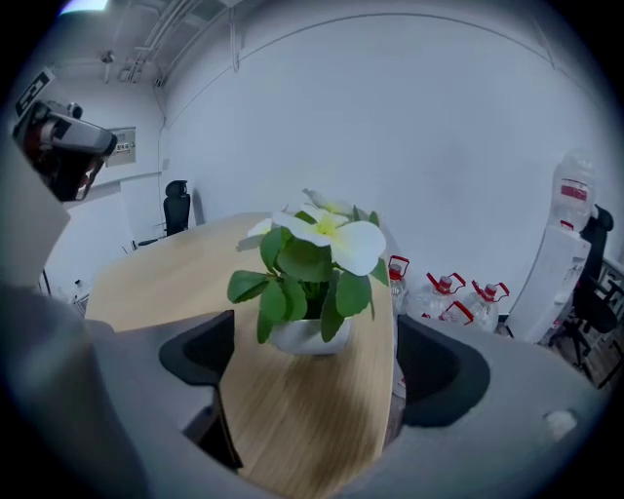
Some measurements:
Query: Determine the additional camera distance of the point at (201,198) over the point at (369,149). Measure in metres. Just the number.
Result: 0.671
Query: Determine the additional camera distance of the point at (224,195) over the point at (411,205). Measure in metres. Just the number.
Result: 0.490
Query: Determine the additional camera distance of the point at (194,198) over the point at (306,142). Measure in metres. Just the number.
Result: 0.627
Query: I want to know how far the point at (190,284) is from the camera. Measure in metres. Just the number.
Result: 0.238
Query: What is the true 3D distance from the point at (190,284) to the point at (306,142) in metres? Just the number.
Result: 0.855
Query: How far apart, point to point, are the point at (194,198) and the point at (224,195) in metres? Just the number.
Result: 0.614
